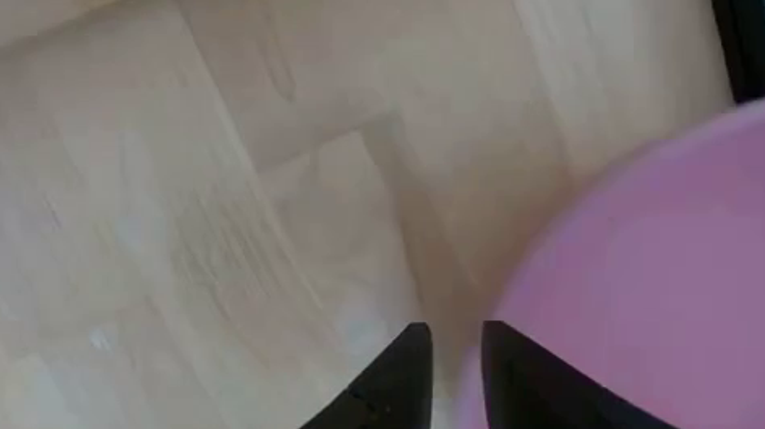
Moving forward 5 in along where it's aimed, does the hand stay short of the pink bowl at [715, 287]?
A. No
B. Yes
A.

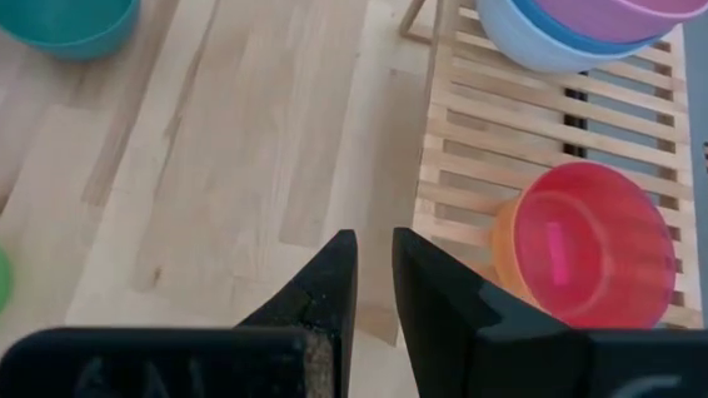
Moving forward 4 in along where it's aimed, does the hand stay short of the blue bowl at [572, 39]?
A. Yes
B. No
A.

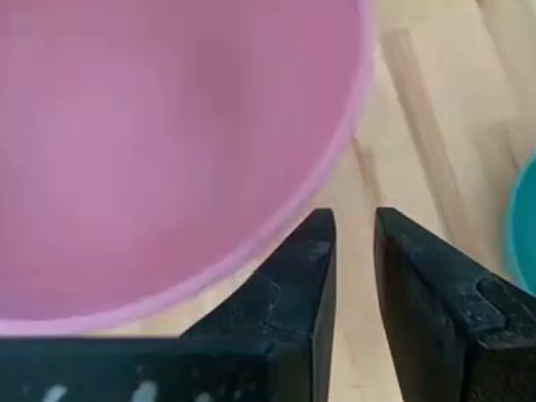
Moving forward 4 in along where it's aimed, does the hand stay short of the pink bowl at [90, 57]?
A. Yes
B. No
B.

